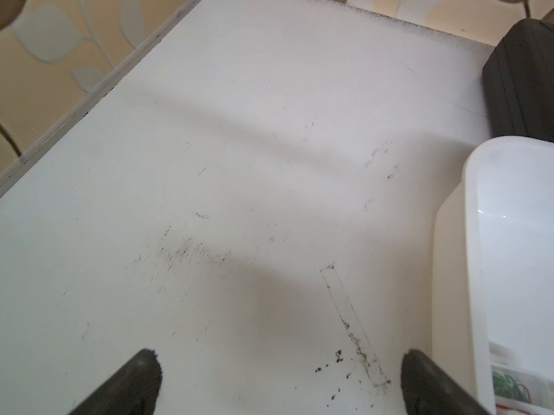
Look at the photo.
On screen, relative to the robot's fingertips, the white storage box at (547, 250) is higher.
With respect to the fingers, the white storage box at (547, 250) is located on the right.
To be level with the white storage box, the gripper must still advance 126 mm.
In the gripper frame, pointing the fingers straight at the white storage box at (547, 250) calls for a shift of 227 mm to the right and 40 mm down.
